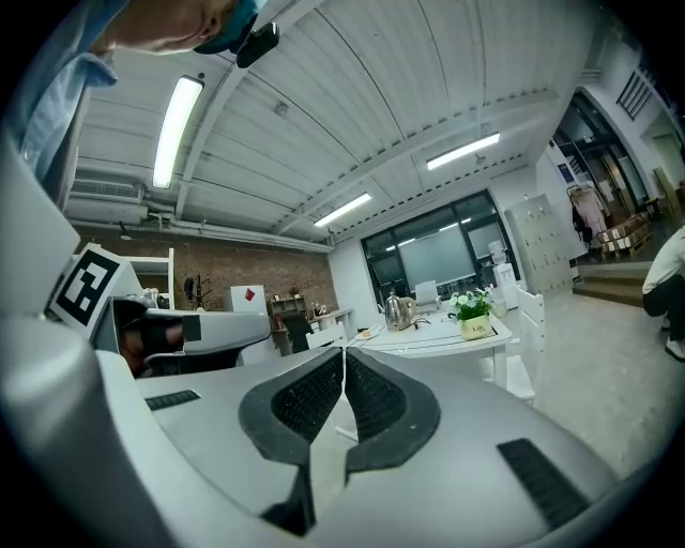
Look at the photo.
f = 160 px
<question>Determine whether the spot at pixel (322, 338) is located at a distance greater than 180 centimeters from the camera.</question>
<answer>no</answer>
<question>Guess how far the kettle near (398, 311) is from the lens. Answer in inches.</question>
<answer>37.3 inches</answer>
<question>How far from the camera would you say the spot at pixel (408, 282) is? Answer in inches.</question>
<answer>156.7 inches</answer>
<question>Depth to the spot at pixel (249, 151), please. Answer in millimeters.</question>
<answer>1523 millimeters</answer>
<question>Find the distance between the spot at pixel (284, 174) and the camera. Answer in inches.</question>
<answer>82.3 inches</answer>
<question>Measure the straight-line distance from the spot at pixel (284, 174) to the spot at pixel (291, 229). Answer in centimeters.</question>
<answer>177.5 centimeters</answer>
